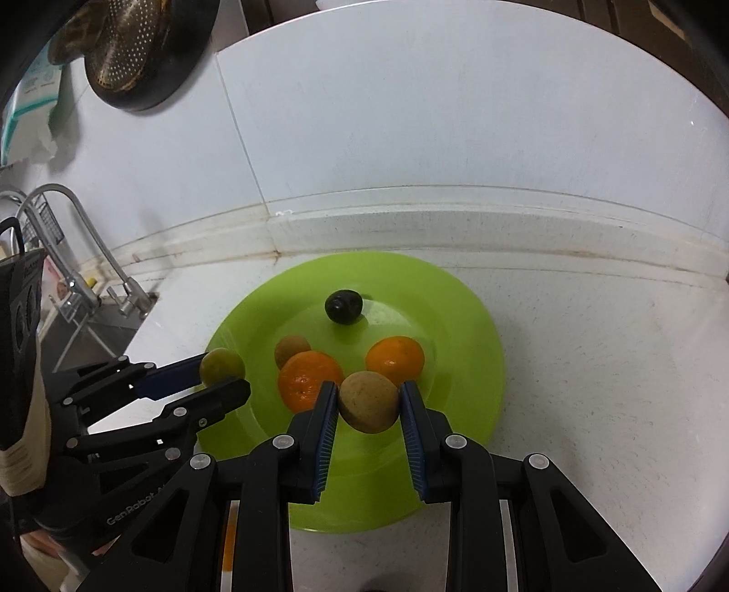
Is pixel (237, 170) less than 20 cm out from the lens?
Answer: No
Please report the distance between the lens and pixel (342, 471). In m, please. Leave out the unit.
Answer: 0.137
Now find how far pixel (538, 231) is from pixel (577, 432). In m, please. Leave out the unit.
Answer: 0.186
